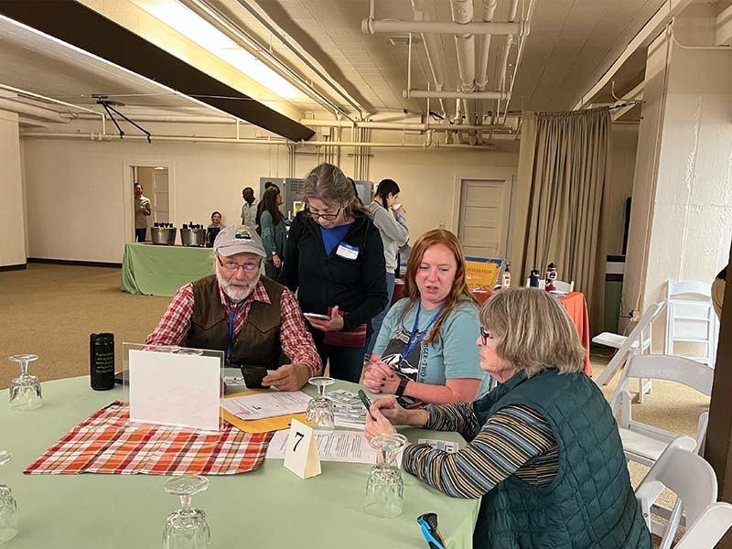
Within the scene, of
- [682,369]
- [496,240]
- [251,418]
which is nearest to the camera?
[251,418]

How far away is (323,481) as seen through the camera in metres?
1.28

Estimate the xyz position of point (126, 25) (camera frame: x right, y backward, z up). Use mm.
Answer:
(-2233, -5156, 2328)

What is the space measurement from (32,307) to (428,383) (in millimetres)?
6789

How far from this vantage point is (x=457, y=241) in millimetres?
2073

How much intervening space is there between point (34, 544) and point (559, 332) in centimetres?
118

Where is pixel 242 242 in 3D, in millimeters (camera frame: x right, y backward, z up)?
(-470, -2104, 124)

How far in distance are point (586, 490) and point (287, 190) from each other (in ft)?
29.2

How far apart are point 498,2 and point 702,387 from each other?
147 inches

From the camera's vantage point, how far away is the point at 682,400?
441 centimetres

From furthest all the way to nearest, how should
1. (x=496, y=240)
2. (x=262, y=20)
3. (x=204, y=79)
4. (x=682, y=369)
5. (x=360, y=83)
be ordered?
(x=496, y=240) > (x=360, y=83) > (x=204, y=79) > (x=262, y=20) > (x=682, y=369)

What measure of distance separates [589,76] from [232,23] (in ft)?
15.1

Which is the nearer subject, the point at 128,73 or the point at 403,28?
the point at 403,28

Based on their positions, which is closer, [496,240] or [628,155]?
[628,155]

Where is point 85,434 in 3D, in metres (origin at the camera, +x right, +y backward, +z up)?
(-0.76, -1.49, -0.43)

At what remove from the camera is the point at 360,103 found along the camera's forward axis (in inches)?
366

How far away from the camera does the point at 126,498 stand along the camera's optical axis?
117cm

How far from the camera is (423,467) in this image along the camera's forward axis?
1291mm

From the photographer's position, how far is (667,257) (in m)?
5.05

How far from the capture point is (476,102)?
8.25 m

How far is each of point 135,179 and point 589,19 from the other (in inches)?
375

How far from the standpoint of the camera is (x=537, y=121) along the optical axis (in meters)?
6.56

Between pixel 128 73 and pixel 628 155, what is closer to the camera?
pixel 128 73
